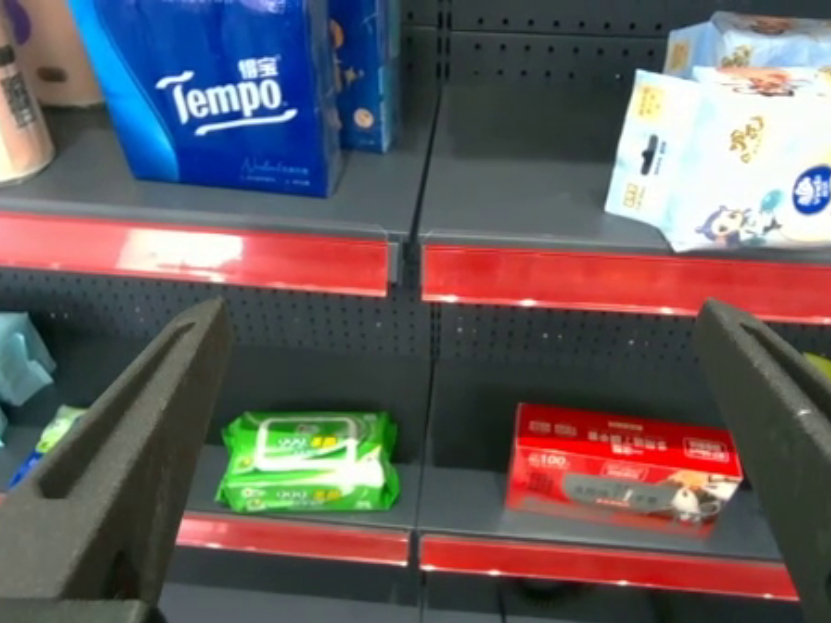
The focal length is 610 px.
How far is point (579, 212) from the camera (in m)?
0.447
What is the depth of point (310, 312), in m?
0.837
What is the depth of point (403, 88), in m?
0.603
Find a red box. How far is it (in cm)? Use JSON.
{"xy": [626, 470], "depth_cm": 63.6}
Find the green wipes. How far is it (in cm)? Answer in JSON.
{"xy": [306, 462], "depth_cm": 66.4}
